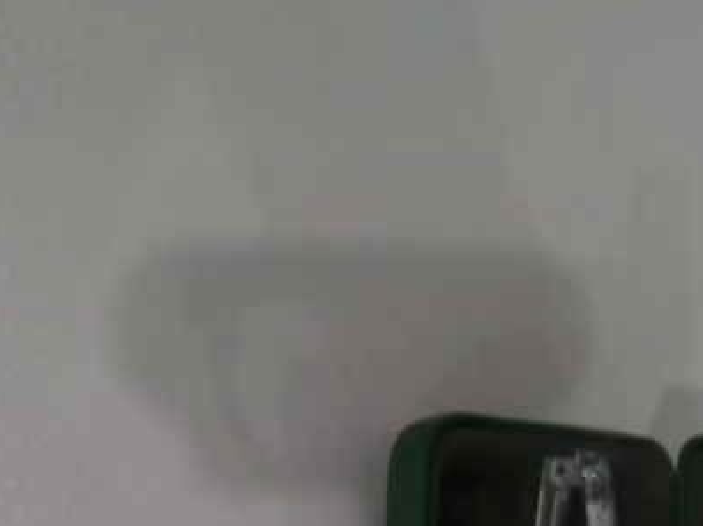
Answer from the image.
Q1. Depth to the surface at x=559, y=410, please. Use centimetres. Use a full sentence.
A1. The camera is separated from the surface at x=559, y=410 by 23.5 cm.

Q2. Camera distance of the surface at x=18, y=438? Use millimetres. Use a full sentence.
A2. The depth of the surface at x=18, y=438 is 183 mm.

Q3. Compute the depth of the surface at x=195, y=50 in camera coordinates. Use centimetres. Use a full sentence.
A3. The distance between the lens and the surface at x=195, y=50 is 21.6 cm.

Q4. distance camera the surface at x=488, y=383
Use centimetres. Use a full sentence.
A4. From the lens, the surface at x=488, y=383 is about 22.8 cm away.

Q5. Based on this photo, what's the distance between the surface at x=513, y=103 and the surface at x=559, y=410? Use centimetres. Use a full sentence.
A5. The surface at x=559, y=410 lies at a distance from the surface at x=513, y=103 of about 7.2 cm.

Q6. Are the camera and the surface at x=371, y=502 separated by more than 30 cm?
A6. no

